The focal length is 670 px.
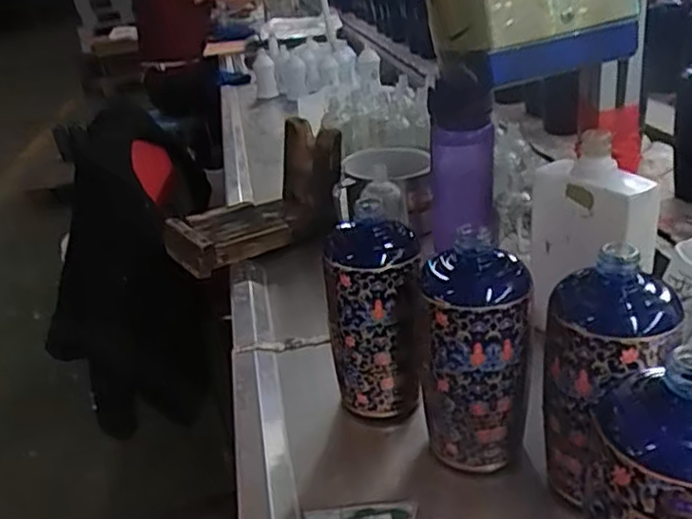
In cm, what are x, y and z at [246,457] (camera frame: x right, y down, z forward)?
(-10.5, 20.9, 70.7)

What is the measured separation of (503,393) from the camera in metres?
0.484

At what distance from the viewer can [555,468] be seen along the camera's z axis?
1.591ft

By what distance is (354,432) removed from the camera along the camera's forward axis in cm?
59.8

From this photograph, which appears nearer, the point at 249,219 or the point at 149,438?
the point at 249,219

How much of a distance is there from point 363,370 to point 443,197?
357 millimetres

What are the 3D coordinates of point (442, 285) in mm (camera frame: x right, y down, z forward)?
(70, 19, 488)

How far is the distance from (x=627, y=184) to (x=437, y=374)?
23.5cm

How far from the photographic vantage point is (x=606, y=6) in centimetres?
53.8

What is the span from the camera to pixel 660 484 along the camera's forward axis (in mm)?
307

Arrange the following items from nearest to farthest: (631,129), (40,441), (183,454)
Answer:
(631,129) → (183,454) → (40,441)

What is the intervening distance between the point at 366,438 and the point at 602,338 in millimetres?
254

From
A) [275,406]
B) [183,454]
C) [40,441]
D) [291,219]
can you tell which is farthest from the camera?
[40,441]

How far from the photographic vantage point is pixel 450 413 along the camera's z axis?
500 mm

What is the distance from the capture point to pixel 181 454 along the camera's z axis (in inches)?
59.87

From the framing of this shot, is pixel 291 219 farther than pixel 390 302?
Yes

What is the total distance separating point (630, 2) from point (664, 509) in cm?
41.9

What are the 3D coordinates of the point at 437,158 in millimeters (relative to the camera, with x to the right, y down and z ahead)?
(109, -120, 795)

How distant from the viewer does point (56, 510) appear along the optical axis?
5.279ft

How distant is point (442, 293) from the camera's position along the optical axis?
1.590 ft

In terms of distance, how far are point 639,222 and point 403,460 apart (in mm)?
285

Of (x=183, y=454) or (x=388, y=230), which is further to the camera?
(x=183, y=454)

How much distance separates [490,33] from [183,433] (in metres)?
1.221
